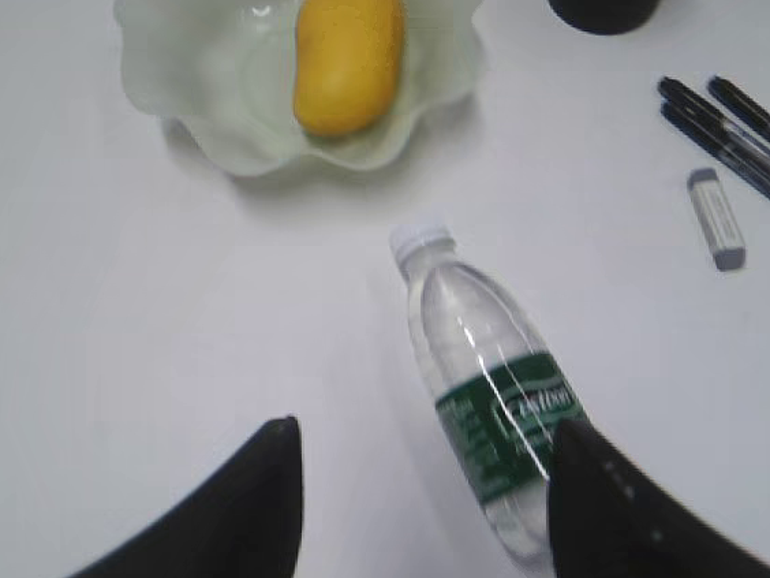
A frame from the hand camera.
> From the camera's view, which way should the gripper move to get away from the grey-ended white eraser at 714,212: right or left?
left
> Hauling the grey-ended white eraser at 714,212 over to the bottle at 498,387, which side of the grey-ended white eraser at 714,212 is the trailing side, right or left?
right
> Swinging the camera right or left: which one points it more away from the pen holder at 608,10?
left
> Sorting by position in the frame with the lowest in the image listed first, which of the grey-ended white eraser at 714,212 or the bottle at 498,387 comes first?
the bottle
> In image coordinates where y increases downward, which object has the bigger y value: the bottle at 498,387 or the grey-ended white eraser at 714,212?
the bottle
